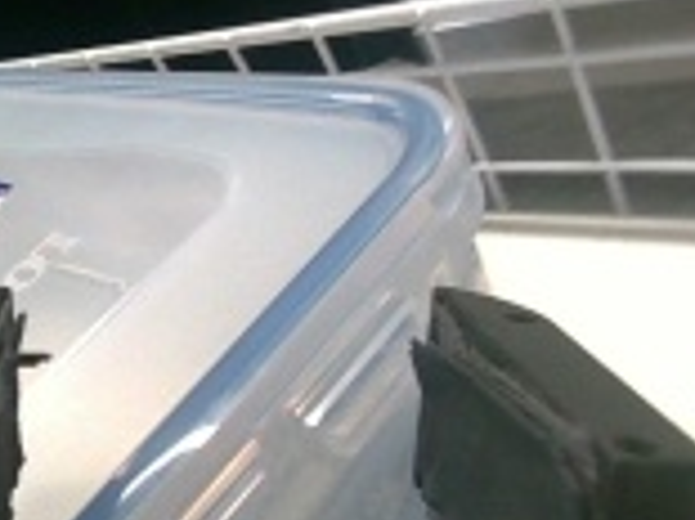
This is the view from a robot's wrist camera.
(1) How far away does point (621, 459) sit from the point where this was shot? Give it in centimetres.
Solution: 7.4cm
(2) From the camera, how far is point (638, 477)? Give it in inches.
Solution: 2.9in
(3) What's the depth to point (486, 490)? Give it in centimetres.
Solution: 9.0cm
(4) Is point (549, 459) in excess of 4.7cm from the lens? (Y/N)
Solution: Y
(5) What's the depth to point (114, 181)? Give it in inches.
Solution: 9.6in
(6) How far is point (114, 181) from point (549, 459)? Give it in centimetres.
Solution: 18.3cm
